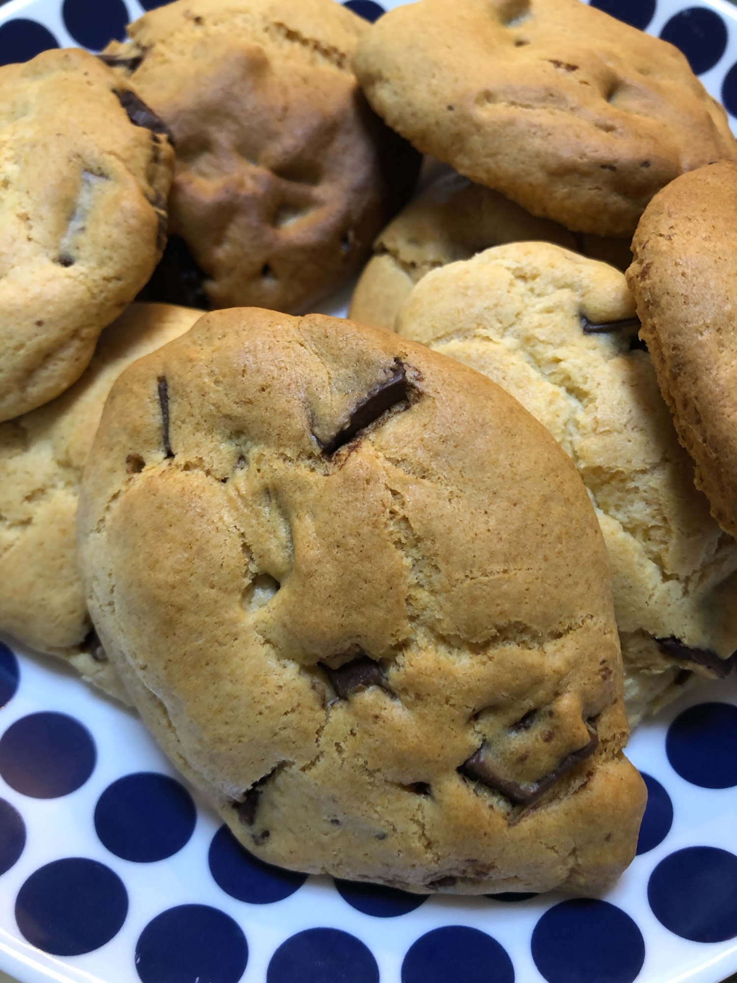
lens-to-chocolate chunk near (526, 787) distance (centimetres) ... 15.7
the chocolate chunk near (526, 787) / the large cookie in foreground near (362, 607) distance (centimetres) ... 3.3
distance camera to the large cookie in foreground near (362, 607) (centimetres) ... 15.5
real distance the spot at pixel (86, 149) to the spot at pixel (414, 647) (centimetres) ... 9.0
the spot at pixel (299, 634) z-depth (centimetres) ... 15.6
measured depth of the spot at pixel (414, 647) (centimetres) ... 15.7
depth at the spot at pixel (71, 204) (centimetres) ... 17.8
